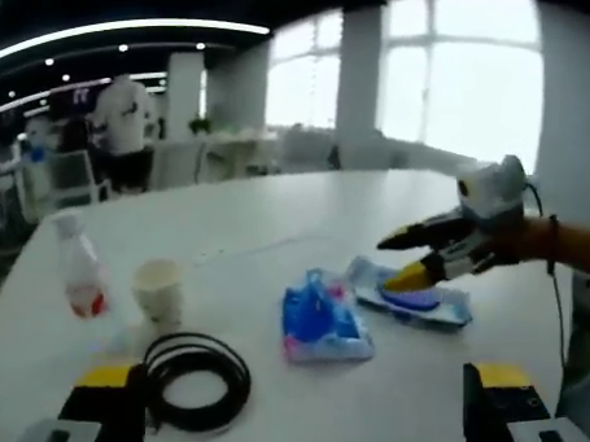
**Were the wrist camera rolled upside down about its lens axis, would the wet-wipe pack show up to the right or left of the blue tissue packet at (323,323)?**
Left.

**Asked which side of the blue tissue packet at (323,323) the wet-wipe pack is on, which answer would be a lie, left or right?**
Left.

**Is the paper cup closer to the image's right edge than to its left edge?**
No.

